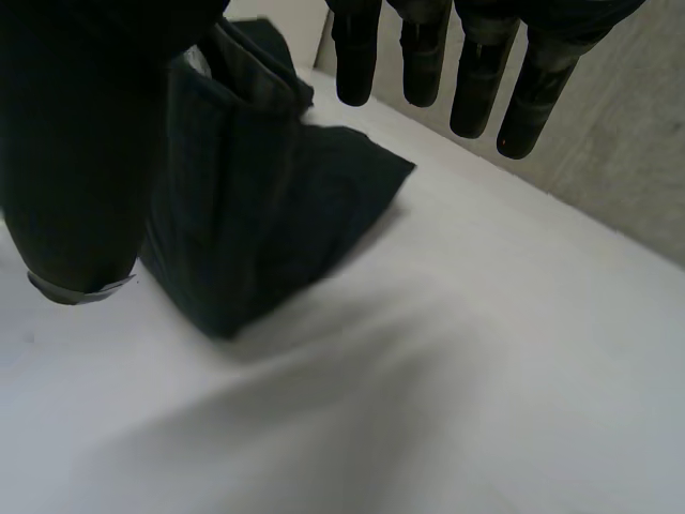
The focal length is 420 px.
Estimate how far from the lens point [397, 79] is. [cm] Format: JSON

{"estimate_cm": 80.5}

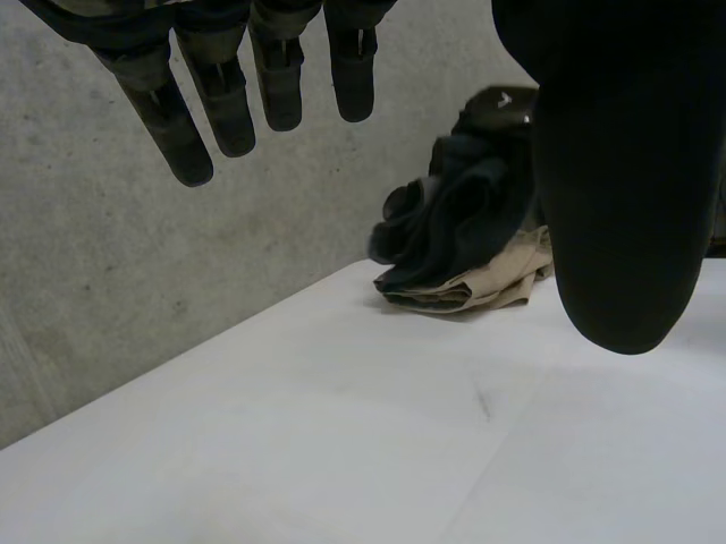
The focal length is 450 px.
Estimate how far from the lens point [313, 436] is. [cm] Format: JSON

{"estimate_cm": 42.7}

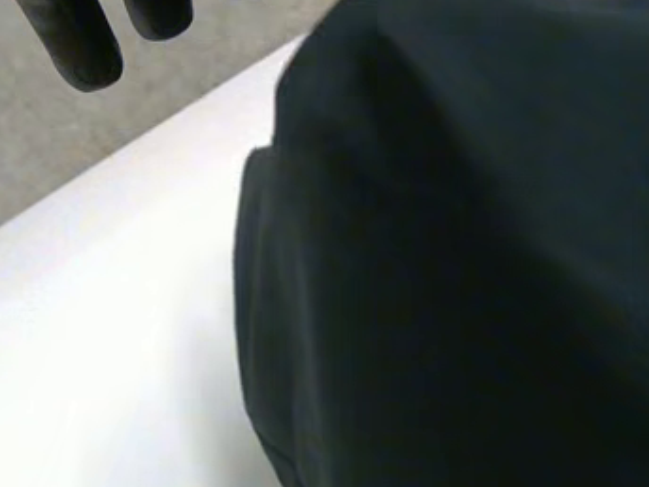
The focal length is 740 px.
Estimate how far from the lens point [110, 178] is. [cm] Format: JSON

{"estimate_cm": 58.9}

